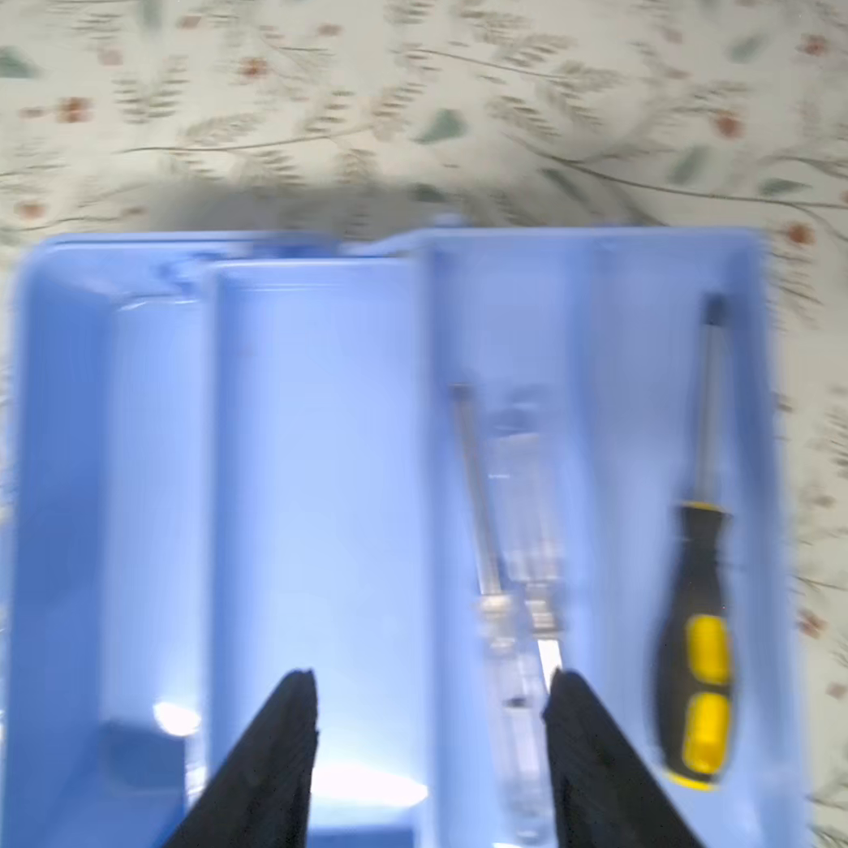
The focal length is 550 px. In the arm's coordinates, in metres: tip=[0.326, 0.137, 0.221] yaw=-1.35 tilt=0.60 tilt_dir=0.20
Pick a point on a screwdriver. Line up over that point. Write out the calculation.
Screwdriver: at (696, 633)
Spot straight below the gripper: (424, 588)
Gap right in the picture ~ 0.090 m
Gap up in the picture ~ -0.014 m
Picture right, in the arm's axes = (cos(yaw), sin(yaw)) = (cos(-1.35), sin(-1.35)) = (0.219, -0.976)
Picture up, in the arm's axes = (-sin(yaw), cos(yaw)) = (0.976, 0.219)
Move = gap right * picture right + gap up * picture up = 0.090 * (0.219, -0.976) + (-0.014) * (0.976, 0.219) = (0.006, -0.091) m
Goal = tip + move = (0.326, 0.137) + (0.006, -0.091) = (0.332, 0.046) m
Length of the move = sqrt(0.006**2 + (-0.091)**2) = 0.091 m
Lined up to begin with (within 0.02 m)? 0.091 >= 0.02, so no
